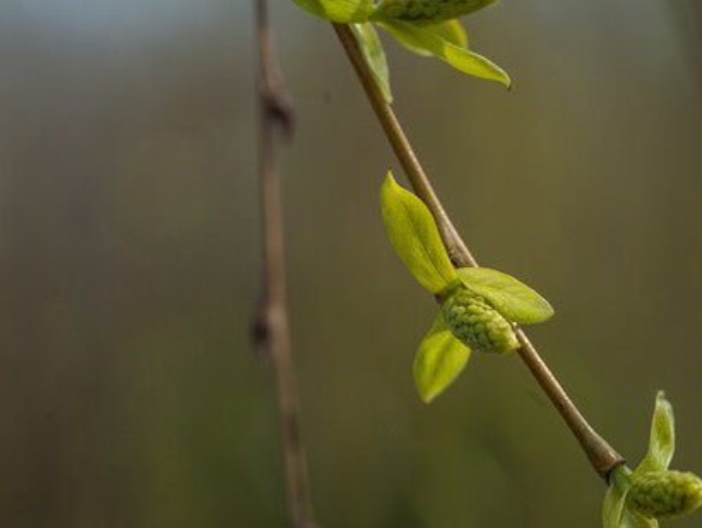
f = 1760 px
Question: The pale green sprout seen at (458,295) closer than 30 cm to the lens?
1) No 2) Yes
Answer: 2

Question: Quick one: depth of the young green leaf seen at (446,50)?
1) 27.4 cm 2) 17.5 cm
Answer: 2

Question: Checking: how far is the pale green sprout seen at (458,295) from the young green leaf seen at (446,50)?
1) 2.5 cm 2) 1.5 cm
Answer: 1

